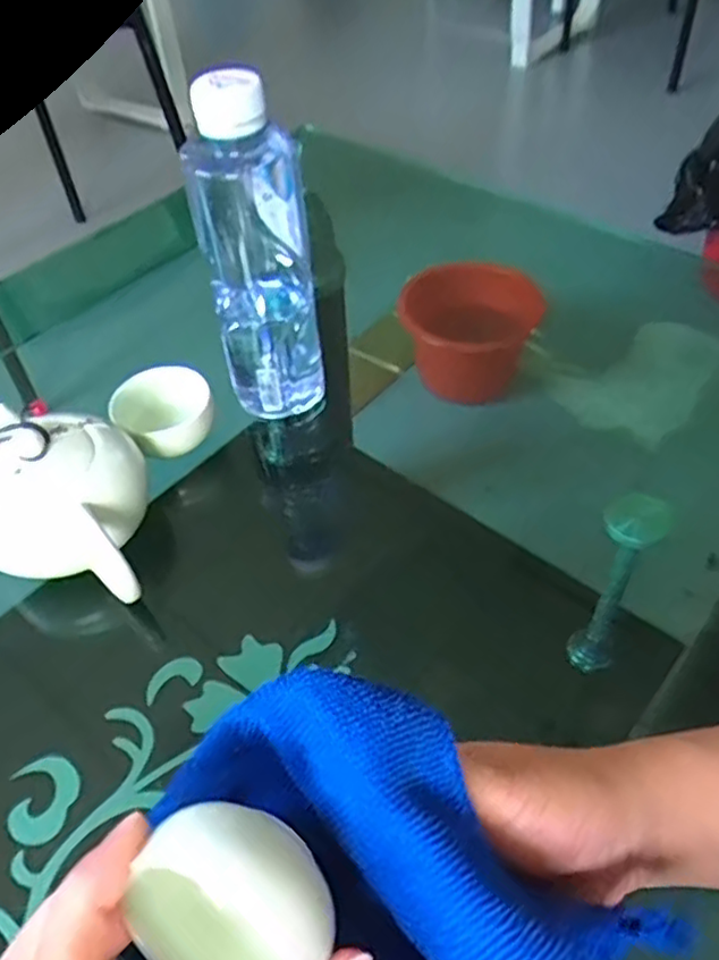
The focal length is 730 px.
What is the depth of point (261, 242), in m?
0.361
